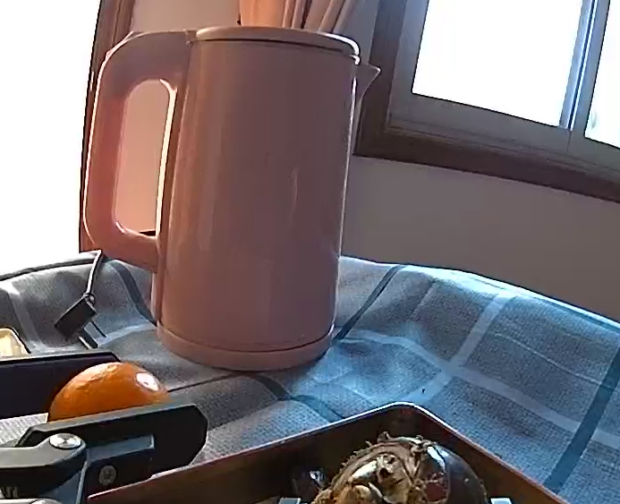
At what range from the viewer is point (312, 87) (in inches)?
13.71

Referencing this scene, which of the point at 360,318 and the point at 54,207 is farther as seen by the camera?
the point at 54,207

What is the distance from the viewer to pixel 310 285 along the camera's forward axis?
0.39 metres

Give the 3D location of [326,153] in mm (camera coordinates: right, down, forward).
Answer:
(10, -67, 372)

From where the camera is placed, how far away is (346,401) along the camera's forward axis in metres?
0.33

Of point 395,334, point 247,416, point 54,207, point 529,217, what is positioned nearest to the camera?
point 247,416

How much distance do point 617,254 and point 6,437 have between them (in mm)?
1590

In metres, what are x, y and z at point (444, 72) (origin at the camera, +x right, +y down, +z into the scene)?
(0.304, -0.441, 1.251)

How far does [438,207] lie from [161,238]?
0.94 m

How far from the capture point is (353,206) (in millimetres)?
1181

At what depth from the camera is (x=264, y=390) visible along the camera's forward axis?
1.115 feet

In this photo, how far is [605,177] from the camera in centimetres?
134.5

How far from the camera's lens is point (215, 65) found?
0.34 meters

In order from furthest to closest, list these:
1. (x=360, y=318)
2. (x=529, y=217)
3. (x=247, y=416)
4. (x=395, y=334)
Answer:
1. (x=529, y=217)
2. (x=360, y=318)
3. (x=395, y=334)
4. (x=247, y=416)

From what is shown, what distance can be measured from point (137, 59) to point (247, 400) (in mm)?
238

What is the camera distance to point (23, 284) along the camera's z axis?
1.326ft

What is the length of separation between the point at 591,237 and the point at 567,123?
1.078ft

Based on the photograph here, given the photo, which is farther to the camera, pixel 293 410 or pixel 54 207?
pixel 54 207

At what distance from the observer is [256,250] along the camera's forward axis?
1.206 feet

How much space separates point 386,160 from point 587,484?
96.6 cm

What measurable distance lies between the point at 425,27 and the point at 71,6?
0.74m

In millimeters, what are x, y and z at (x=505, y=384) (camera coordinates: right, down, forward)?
(130, 86, 342)
